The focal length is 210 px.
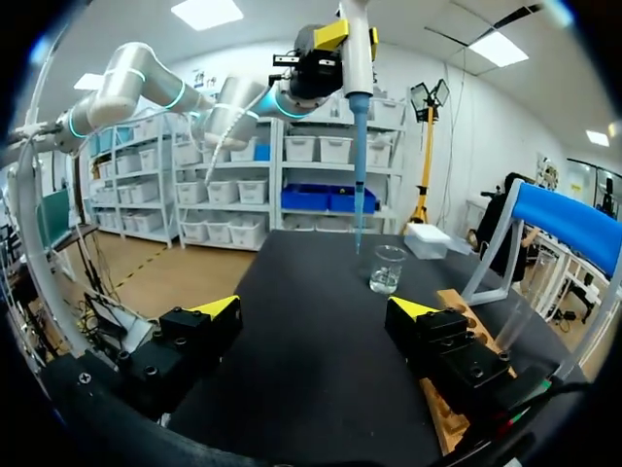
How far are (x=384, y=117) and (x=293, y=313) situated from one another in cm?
182.0

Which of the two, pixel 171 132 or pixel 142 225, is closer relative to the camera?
pixel 171 132

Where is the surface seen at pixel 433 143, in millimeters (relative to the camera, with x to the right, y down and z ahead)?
(1453, -1022, 2059)

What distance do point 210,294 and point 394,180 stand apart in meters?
2.18

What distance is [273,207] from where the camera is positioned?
188.7cm

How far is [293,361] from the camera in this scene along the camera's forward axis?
232mm

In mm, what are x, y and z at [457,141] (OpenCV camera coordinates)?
(1860, -1120, 2042)

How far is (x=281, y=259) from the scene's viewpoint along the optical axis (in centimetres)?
50.6

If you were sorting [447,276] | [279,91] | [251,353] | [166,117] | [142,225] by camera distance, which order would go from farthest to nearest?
1. [142,225]
2. [166,117]
3. [447,276]
4. [279,91]
5. [251,353]

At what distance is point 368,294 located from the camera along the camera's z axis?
382 mm

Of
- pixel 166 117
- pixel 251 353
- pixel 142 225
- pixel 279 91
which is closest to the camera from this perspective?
pixel 251 353

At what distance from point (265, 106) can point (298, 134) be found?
1.84m

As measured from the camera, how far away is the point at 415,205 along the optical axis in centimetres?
230.9

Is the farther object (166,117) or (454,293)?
(166,117)

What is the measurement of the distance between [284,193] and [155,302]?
1467 mm

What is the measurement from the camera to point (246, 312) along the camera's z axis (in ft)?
1.04

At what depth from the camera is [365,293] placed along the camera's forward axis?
1.261 feet

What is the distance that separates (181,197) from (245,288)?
2.02 meters

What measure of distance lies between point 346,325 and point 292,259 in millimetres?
246

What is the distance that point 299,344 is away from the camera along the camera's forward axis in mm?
261

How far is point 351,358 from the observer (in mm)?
238

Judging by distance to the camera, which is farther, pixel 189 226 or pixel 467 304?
pixel 189 226

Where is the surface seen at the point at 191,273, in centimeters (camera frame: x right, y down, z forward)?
(-115.3, 43.7, 163.9)
